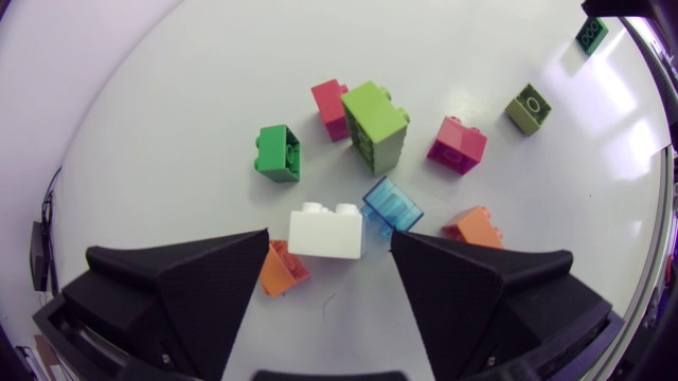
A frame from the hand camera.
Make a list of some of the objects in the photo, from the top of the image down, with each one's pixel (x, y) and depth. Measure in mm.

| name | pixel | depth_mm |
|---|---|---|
| red toy brick | [326, 95] | 154 |
| lime green toy brick | [377, 129] | 106 |
| red toy brick | [459, 147] | 127 |
| lime green toy brick | [278, 159] | 148 |
| translucent blue toy brick | [386, 203] | 129 |
| orange toy brick | [473, 225] | 113 |
| orange toy brick | [281, 270] | 129 |

